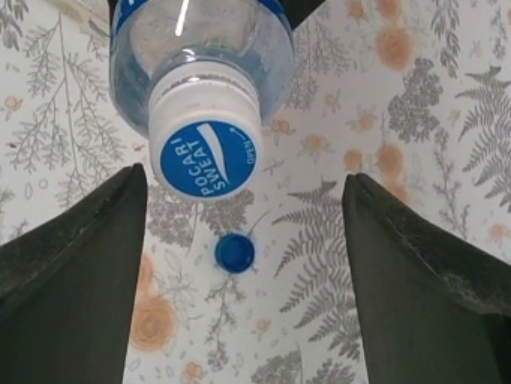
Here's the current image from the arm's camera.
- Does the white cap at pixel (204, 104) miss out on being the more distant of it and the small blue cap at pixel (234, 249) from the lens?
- yes
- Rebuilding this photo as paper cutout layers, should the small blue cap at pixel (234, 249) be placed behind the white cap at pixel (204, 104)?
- yes
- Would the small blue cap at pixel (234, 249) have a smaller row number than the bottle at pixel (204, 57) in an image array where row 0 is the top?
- no
